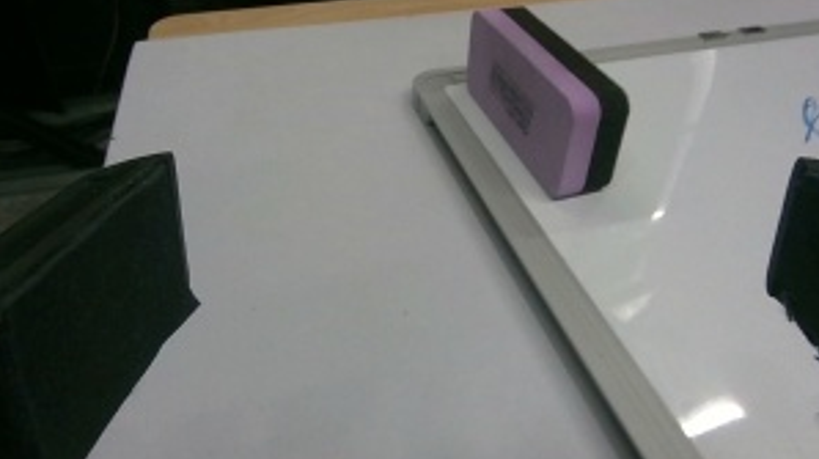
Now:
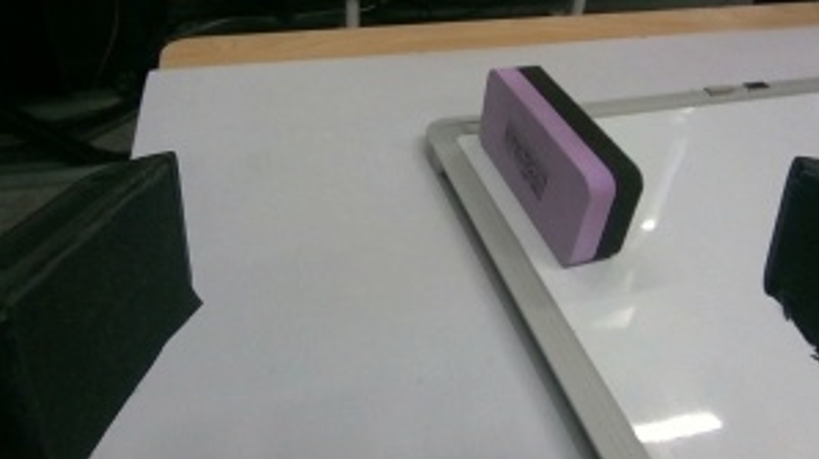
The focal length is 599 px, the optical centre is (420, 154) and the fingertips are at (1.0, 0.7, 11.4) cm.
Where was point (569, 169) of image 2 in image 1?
[553, 95]
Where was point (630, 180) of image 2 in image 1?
[616, 102]
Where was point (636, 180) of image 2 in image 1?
[622, 102]
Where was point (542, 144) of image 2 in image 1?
[526, 76]
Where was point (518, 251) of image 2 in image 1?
[507, 189]
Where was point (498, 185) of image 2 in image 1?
[486, 128]
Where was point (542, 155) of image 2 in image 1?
[526, 87]
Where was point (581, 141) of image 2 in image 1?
[565, 69]
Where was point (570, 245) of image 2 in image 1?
[557, 175]
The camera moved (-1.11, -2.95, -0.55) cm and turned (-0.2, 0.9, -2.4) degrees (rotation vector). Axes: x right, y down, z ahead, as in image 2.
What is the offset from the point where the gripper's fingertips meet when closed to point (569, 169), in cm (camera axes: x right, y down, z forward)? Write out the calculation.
In image 1: (553, 95)
Lens distortion: small
Corrected for the turn = (553, 95) rotated by (0.2, -0.9, 2.4) degrees = (546, 99)
Disparity in y = 99 - 169 = -70 px
Pixels from centre = 99 - 154 = -55 px
Depth = (focal length * move down - pixels from centre * move ahead) / disparity = (599 * (-2.95) - (-55) * (-0.55)) / (-70) = (-1767.05 - 30.25) / (-70) = -1797.3 / (-70) = 25.7 cm
Right of the camera = (x - centre x) * depth / focal length = (569 - 420) * 25.7 / 599 = 6.4 cm
Down from the camera = (y - centre y) * depth / focal length = (169 - 154) * 25.7 / 599 = 0.6 cm
Offset = (right, down, depth) - fingertips = (6.4, 0.6, 25.7) - (1.0, 0.7, 11.4) = (5.4, -0.1, 14.3) cm
Is that point where the fingertips would close? no
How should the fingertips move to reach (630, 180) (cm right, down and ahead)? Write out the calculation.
In image 1: (616, 102)
Lens distortion: small
Corrected for the turn = (616, 102) rotated by (0.2, -0.9, 2.4) degrees = (608, 108)
Disparity in y = 108 - 180 = -72 px
Pixels from centre = 108 - 154 = -46 px
Depth = (focal length * move down - pixels from centre * move ahead) / disparity = (599 * (-2.95) - (-46) * (-0.55)) / (-72) = (-1767.05 - 25.3) / (-72) = -1792.35 / (-72) = 24.9 cm
Right of the camera = (x - centre x) * depth / focal length = (630 - 420) * 24.9 / 599 = 8.7 cm
Down from the camera = (y - centre y) * depth / focal length = (180 - 154) * 24.9 / 599 = 1.1 cm
Offset = (right, down, depth) - fingertips = (8.7, 1.1, 24.9) - (1.0, 0.7, 11.4) = (7.7, 0.4, 13.5) cm
Is that point where the fingertips would close? no
